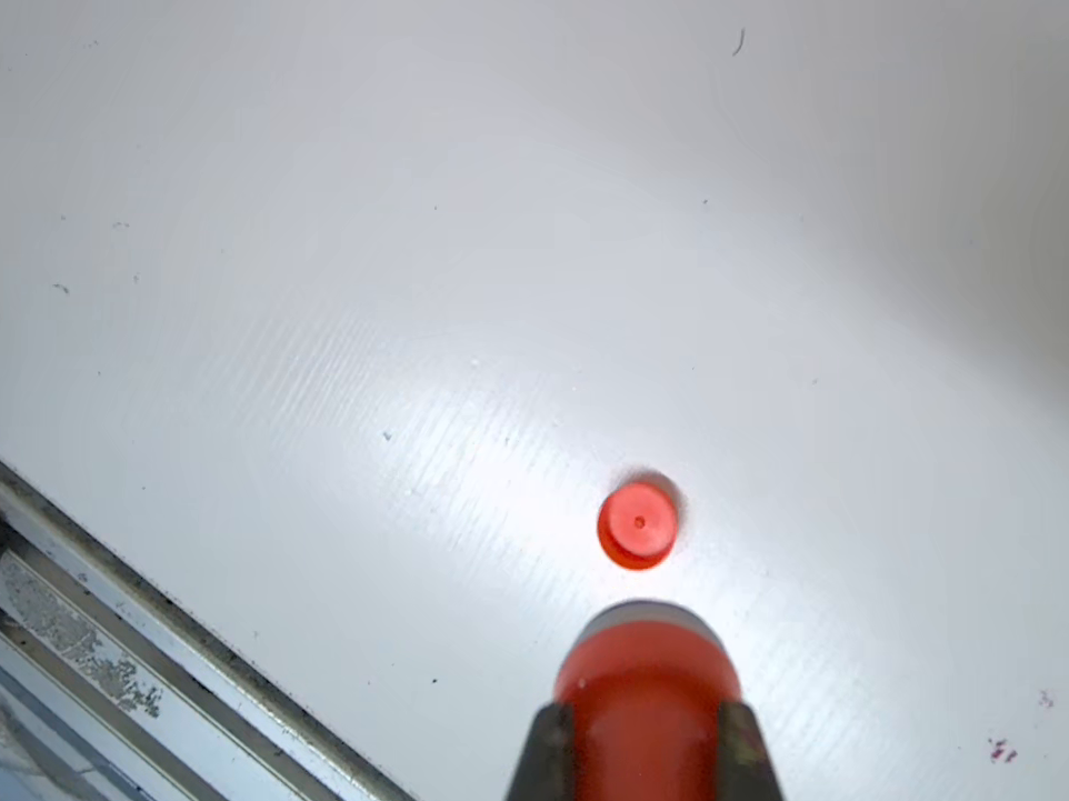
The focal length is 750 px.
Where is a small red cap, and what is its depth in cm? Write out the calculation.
Location: (637, 524)
Opposite edges: (609, 555), (669, 494)
Size in pixels = √((669 - 609)² + (555 - 494)²) = 86 px
Real size ≈ 2.7 cm
Distance from the camera = focal length · real size / size in pixels = 750 · 2.7 / 86 = 23.5 cm
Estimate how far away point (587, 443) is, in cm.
24.9
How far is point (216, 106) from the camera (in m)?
0.27
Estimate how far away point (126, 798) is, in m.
0.28
